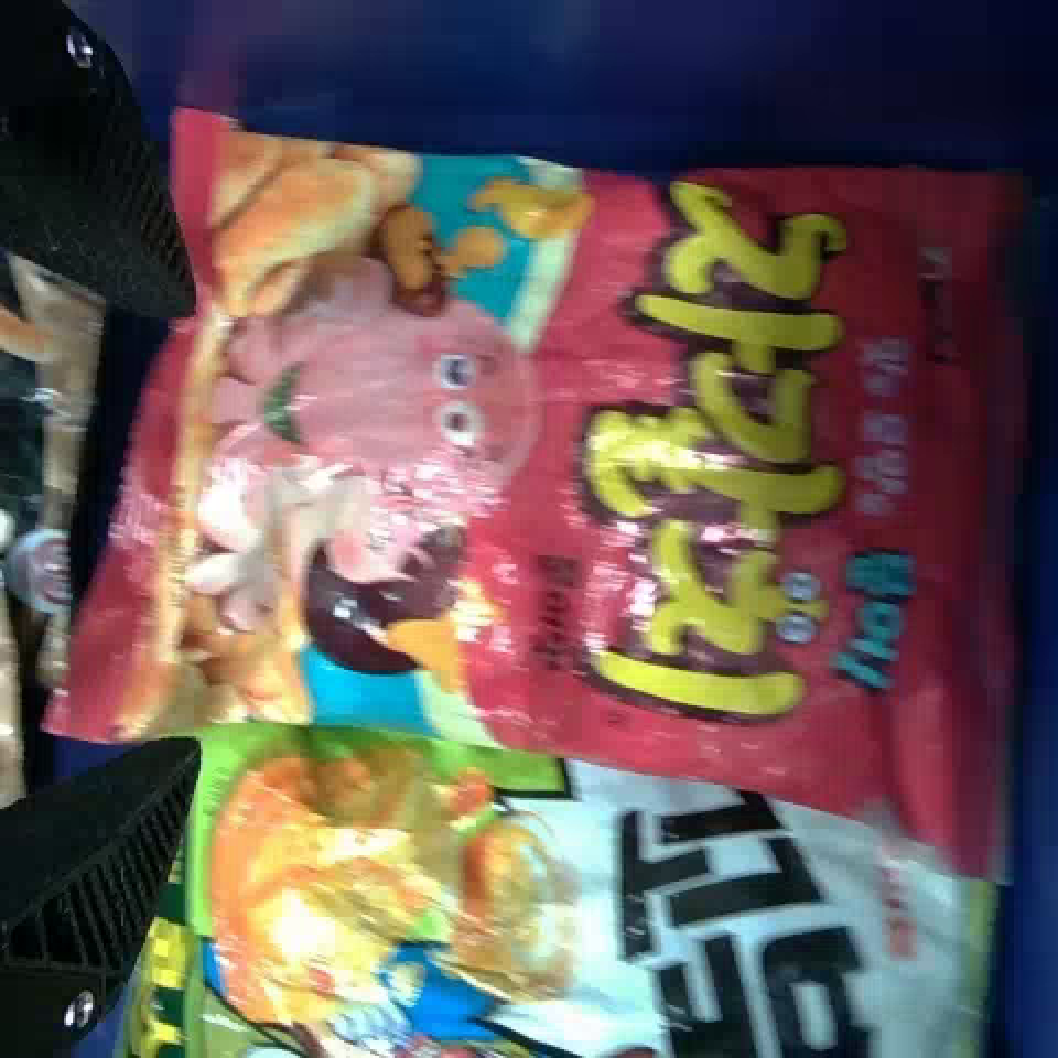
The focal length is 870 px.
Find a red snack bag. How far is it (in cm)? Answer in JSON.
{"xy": [541, 457], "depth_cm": 20.1}
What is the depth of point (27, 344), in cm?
26.1
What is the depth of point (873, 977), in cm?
20.6
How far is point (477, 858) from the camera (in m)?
0.221
